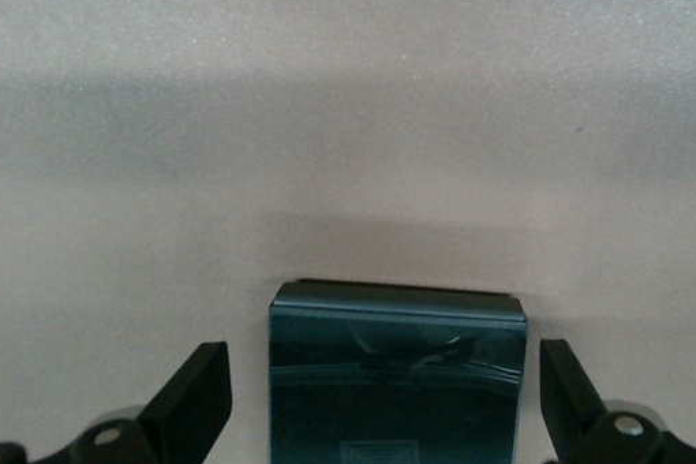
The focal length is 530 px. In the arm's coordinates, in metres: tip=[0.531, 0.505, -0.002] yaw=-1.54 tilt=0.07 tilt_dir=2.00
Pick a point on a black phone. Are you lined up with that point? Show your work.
Black phone: at (396, 401)
Spot straight below the gripper: (384, 349)
Gap right in the image ~ 0.006 m
Gap up in the image ~ -0.003 m
Image right, in the arm's axes = (cos(yaw), sin(yaw)) = (cos(-1.54), sin(-1.54)) = (0.031, -1.000)
Image up, in the arm's axes = (-sin(yaw), cos(yaw)) = (1.000, 0.031)
Move = gap right * image right + gap up * image up = 0.006 * (0.031, -1.000) + (-0.003) * (1.000, 0.031) = (-0.003, -0.006) m
Goal = tip + move = (0.531, 0.505) + (-0.003, -0.006) = (0.528, 0.499) m
Distance to move = sqrt((-0.003)**2 + (-0.006)**2) = 0.007 m
Lined up (within 0.02 m)? 0.007 < 0.02, so yes
